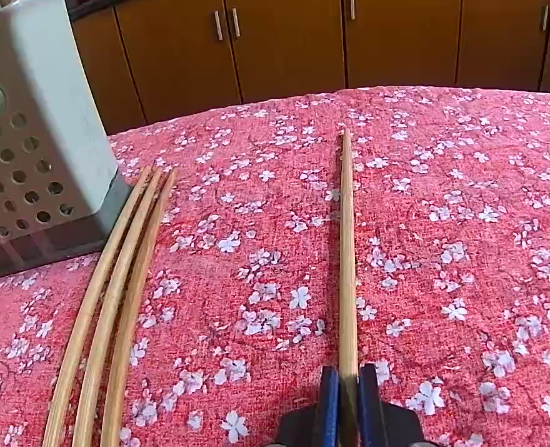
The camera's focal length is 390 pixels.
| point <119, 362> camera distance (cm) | 13.8 |
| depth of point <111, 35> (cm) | 116.1 |
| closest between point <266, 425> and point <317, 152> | point <266, 425> |
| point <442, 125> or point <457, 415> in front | point <457, 415> |
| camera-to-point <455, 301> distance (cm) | 13.7 |
